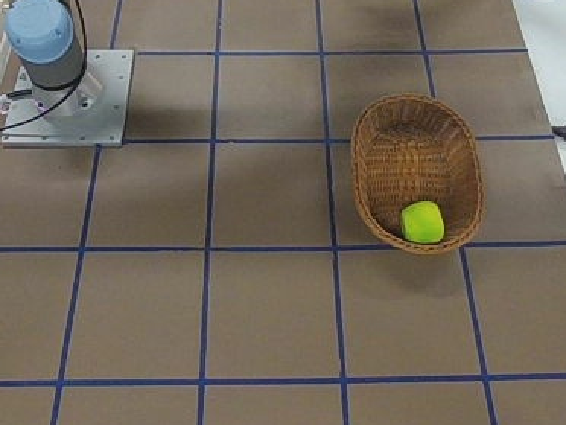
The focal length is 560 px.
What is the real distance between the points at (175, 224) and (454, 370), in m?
0.563
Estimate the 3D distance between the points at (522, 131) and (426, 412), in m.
0.613
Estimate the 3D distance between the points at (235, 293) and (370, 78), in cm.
57.1
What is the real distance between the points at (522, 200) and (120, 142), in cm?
82.5
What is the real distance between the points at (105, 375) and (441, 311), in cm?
59.6
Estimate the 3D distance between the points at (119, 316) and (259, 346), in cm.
25.6
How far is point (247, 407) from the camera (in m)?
0.929
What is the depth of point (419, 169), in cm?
112.2
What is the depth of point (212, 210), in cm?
110.3
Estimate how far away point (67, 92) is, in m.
1.136
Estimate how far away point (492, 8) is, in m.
1.361
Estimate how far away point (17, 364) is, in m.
0.960
